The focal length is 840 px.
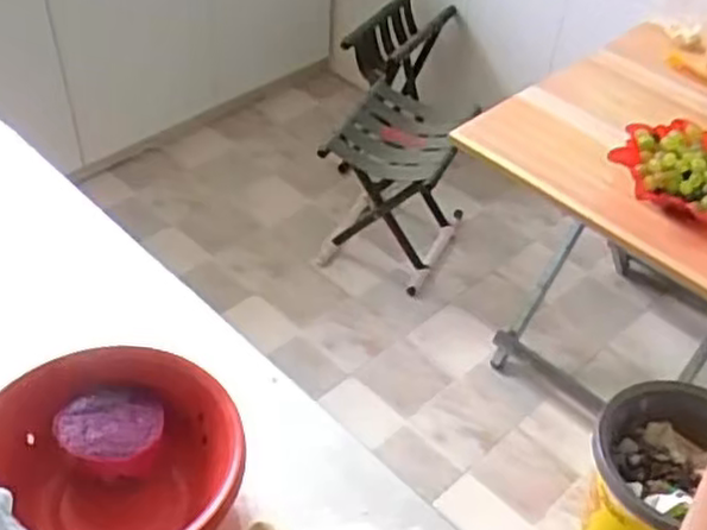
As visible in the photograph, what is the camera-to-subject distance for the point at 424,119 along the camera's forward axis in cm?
200.4

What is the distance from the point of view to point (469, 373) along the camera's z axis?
1.959 m

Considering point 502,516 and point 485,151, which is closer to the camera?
point 485,151

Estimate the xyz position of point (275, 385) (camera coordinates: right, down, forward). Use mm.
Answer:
(-72, 110, 765)

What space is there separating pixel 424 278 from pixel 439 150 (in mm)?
393

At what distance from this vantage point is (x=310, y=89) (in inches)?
98.08

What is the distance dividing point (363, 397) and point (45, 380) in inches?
50.44

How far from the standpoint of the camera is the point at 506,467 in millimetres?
1769

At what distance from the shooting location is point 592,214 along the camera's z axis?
1293 mm

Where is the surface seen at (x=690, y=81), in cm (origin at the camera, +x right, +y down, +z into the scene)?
(63.9, -34.8, 158.6)

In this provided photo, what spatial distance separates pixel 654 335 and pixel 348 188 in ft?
2.848

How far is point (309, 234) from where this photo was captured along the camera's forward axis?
7.200ft

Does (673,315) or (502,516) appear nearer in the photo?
(502,516)

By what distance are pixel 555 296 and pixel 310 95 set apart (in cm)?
93.0

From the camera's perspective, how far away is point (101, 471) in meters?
0.623

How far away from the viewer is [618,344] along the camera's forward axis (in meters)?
2.055

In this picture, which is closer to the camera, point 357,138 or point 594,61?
point 594,61

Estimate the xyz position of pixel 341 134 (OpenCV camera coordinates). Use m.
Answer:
(-0.027, -0.295, 1.897)

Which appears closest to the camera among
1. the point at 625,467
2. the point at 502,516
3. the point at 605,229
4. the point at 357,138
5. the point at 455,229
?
the point at 605,229

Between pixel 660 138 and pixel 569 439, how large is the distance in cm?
72.5

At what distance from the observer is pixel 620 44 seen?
65.63 inches

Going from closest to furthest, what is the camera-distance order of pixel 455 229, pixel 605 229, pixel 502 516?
pixel 605 229 < pixel 502 516 < pixel 455 229

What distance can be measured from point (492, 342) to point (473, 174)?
482 mm
